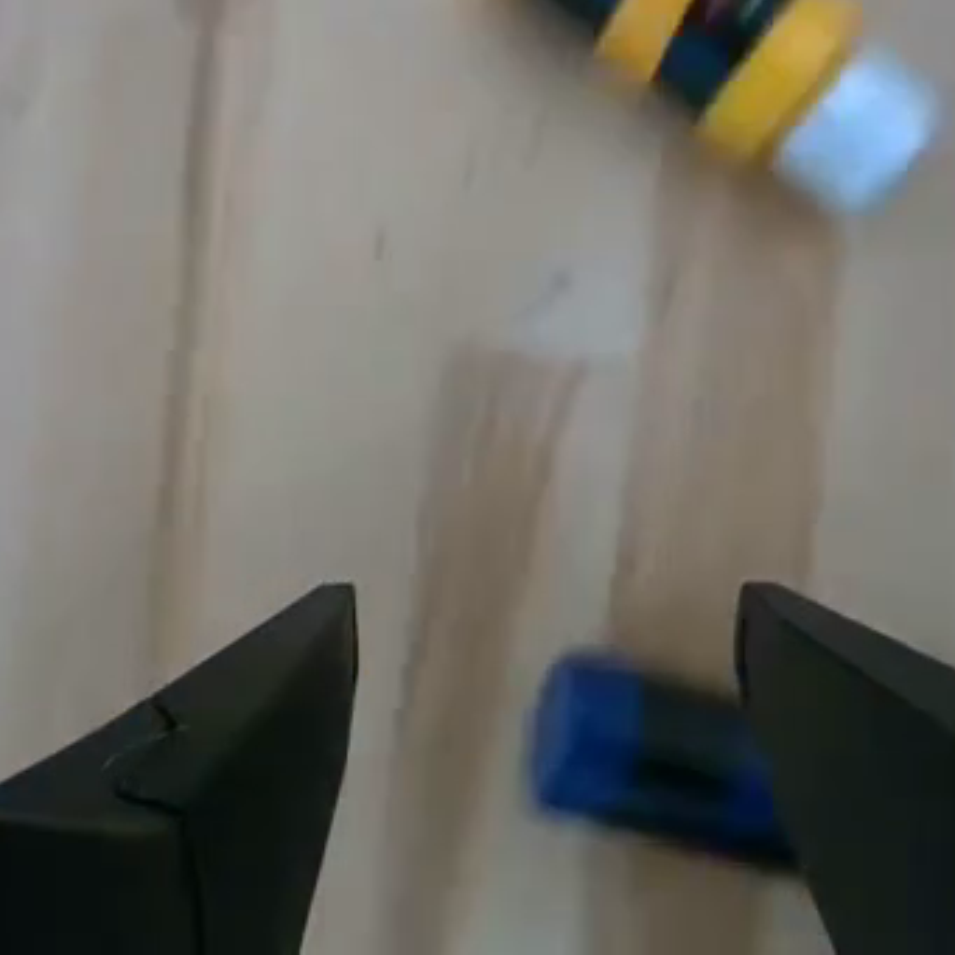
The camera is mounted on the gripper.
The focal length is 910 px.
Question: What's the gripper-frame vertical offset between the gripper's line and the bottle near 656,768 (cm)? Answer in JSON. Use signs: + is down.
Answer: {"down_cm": 5.8}

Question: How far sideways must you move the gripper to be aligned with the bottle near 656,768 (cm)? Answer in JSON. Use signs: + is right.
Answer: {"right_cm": 2.5}

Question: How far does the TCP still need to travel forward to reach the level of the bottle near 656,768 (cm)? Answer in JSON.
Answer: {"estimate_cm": 4.4}

